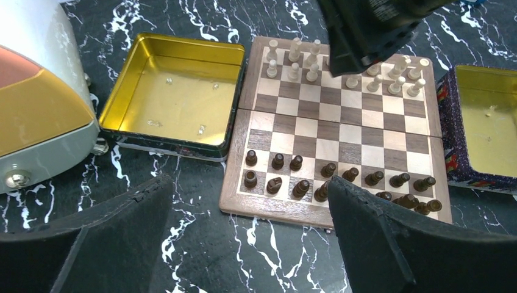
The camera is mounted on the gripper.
Q1. How far back from the lens is the gold tray located at (x=171, y=99) (mm)? Number only.
A1. 410

Q2. How far does the TCP still need to travel forward to reach the level of the board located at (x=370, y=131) (mm)? Number only.
A2. 171

Q3. Would the gripper have to move left or right to meet the gold tray located at (x=171, y=99)?
A3. left

Q4. For alignment with the board, would you move the gripper left or right?
A4. right

